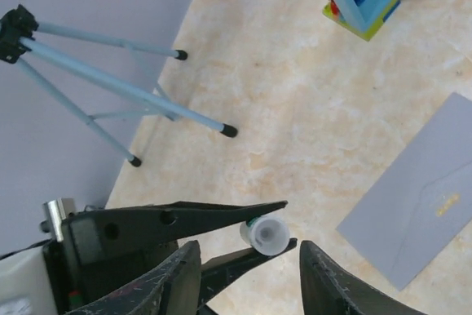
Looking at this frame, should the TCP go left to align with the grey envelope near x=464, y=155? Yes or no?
no
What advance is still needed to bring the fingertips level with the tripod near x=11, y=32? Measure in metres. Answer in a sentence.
Along where the gripper points, the separation between its tips and the tripod near x=11, y=32 is 0.334 metres.
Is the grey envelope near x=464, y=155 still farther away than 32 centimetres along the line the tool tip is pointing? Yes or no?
no
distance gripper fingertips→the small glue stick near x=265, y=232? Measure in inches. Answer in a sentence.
Measured from the fingertips, the small glue stick near x=265, y=232 is 1.7 inches away.
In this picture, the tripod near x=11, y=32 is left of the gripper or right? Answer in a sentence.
Relative to the gripper, the tripod near x=11, y=32 is on the left.
